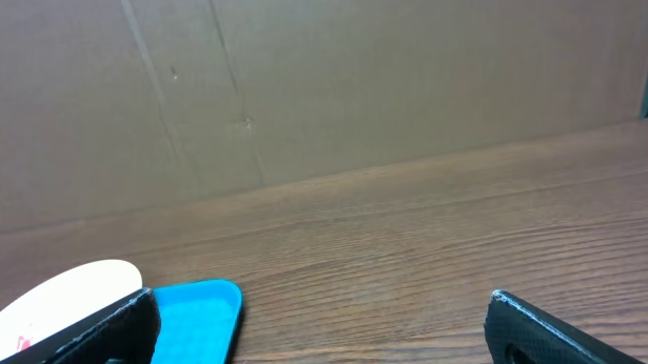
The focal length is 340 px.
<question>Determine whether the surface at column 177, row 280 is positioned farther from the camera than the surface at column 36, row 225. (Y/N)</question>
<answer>N</answer>
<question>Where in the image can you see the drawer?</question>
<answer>Not in view</answer>
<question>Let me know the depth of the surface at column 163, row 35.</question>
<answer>About 53.8 cm</answer>
